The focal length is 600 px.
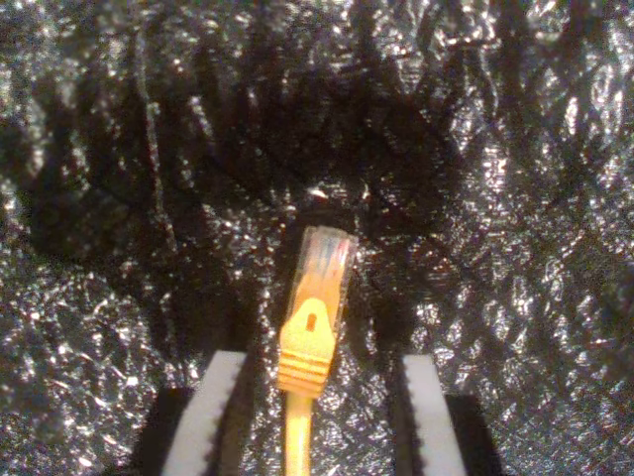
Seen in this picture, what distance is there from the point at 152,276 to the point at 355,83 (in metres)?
0.059

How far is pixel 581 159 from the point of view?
0.137 m

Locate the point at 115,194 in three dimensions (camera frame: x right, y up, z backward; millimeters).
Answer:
(-41, 8, -120)

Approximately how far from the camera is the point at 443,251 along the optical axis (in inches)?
5.61

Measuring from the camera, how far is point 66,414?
14.2 centimetres

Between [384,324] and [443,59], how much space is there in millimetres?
65

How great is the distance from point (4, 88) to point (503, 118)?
9.7 centimetres

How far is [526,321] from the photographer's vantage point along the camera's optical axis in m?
0.158

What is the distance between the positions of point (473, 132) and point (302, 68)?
39 millimetres

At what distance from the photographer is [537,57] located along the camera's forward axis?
12.3cm

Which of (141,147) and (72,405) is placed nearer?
(141,147)

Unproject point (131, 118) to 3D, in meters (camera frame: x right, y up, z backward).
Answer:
(-0.036, 0.022, -0.114)

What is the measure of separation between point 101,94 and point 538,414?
0.469 feet

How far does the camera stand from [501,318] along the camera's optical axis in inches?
6.13

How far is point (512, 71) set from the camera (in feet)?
0.406

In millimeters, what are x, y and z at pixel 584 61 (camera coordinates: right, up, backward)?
(54, 36, -126)

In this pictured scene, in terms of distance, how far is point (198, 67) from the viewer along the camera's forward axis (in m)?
0.112

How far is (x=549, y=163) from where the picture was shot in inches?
5.35

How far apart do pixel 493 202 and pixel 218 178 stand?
6.2 centimetres

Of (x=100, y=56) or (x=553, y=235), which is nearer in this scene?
(x=100, y=56)
